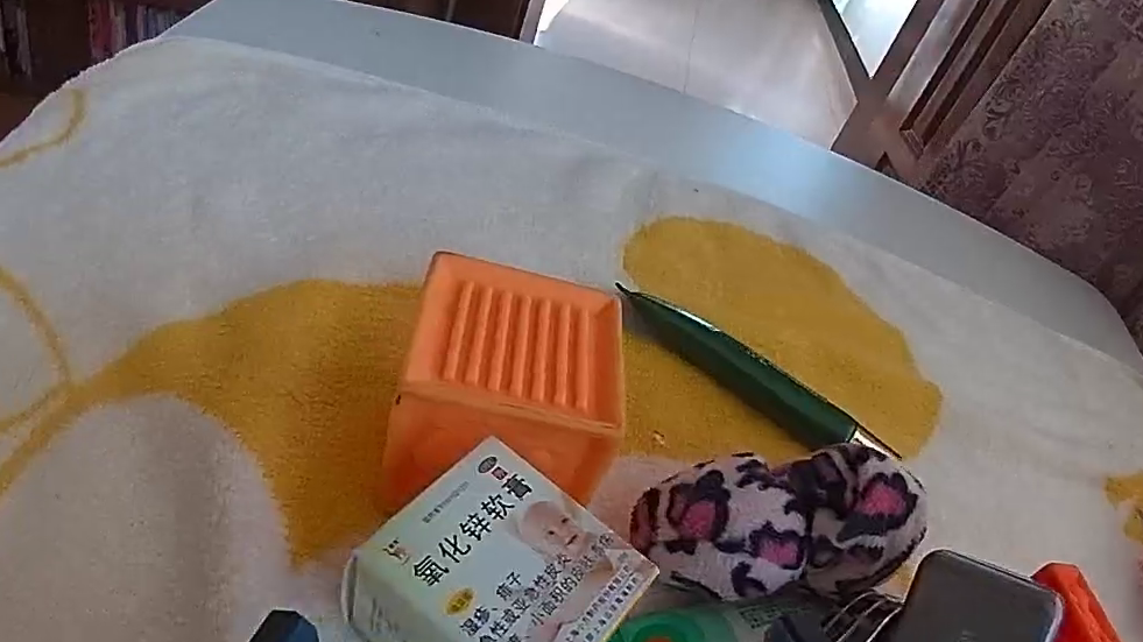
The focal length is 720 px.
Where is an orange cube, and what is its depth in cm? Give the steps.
Location: (506, 379)
Edge pixels: (400, 373), (624, 423)
Size in pixels = √((624 - 400)² + (423 - 373)²) = 230 px
Physical size ≈ 5.4 cm
Distance = focal length × physical size / size in pixels = 720 × 5.4 / 230 = 16.9 cm
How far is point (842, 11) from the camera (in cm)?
315.3
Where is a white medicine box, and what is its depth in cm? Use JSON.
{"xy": [494, 600], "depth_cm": 13.9}
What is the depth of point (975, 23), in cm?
88.9
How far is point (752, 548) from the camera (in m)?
0.174
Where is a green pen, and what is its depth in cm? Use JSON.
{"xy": [750, 367], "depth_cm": 25.4}
